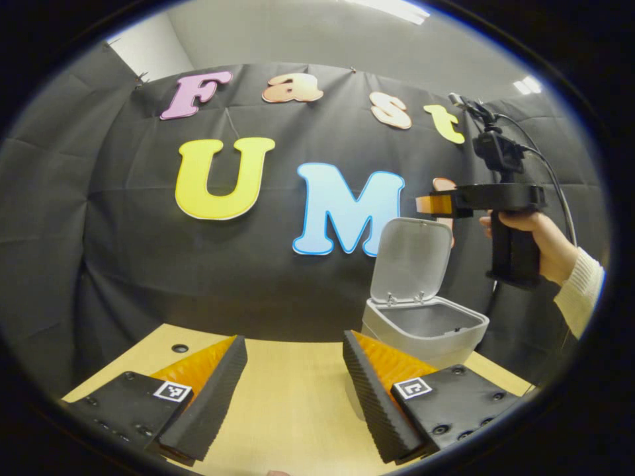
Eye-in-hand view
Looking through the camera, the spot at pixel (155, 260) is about 62.2 centimeters away.
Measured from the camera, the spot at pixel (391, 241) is 47.3 centimeters away.
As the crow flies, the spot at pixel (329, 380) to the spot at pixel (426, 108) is 148.0 centimeters.
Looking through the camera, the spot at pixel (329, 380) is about 50.2 centimeters away.
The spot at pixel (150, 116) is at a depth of 60.7 centimeters.
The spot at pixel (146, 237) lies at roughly 61.5 centimeters from the camera.
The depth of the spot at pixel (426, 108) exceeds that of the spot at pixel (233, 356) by 75.8 centimeters.
